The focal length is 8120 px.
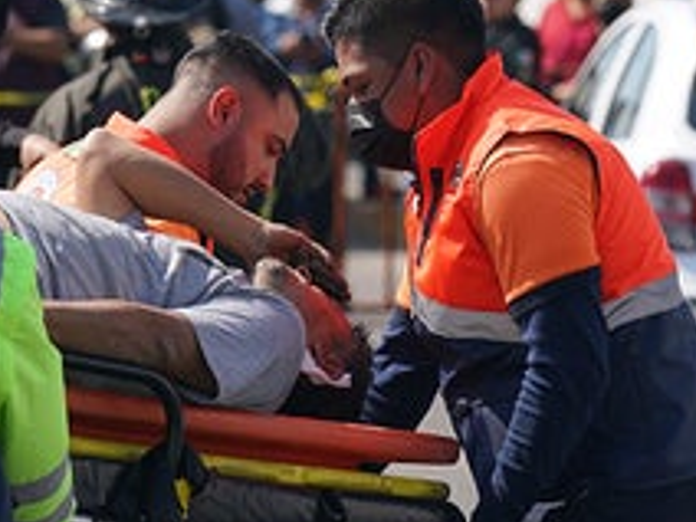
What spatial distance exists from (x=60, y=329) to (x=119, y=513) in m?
0.29

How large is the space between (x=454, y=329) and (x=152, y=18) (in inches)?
311

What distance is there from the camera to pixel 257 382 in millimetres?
12797

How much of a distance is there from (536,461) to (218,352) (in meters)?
0.53

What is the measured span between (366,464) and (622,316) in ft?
1.57

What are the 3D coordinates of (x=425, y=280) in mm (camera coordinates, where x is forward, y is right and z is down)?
(13203, 125, 32)

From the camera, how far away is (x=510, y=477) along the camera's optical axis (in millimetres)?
12760

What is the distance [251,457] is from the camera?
12742 millimetres

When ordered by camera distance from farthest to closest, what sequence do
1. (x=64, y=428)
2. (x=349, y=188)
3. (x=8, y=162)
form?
(x=349, y=188) → (x=8, y=162) → (x=64, y=428)

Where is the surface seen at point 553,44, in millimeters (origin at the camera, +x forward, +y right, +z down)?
(44575, 1125, -1189)

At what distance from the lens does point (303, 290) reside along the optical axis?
1354cm

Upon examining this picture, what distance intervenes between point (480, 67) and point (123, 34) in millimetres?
7568

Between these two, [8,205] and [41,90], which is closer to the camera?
[8,205]

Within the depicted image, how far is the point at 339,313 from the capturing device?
13.8 metres

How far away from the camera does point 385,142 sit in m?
13.5

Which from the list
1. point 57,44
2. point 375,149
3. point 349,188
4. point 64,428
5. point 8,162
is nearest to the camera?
point 64,428

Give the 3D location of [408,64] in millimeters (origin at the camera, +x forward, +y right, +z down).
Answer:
(13304, 99, -323)

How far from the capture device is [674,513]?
13.2 metres

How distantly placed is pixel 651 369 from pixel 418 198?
24.5 inches

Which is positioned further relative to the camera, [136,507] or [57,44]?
[57,44]

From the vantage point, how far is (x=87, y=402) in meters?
12.4

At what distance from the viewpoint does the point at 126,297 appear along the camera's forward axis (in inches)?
505

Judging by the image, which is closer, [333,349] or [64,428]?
[64,428]
